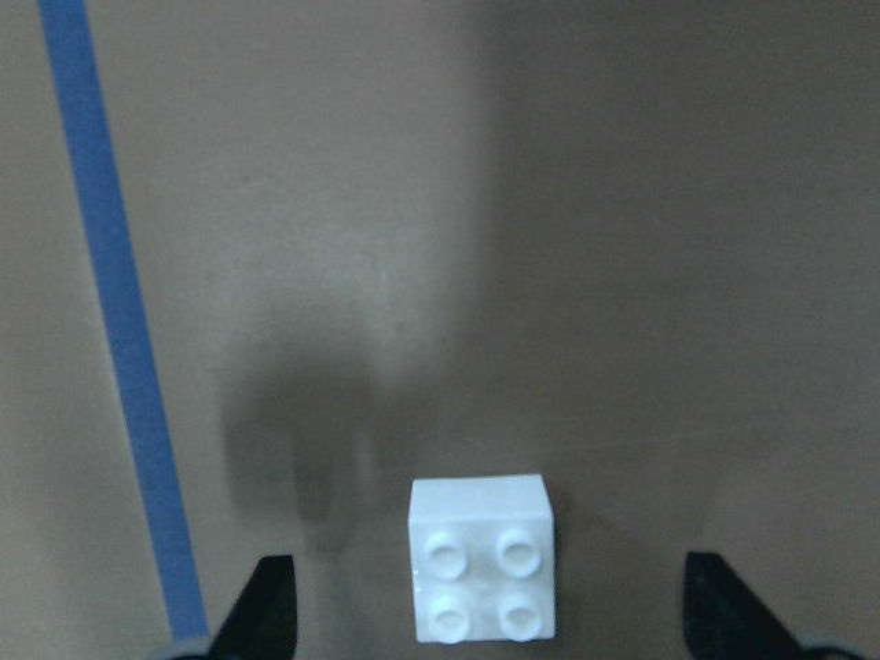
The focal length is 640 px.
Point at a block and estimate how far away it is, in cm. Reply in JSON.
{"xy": [481, 532], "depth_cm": 14.1}
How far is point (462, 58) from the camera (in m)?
0.13
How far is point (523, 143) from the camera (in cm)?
13.4
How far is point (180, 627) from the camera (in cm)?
16.5
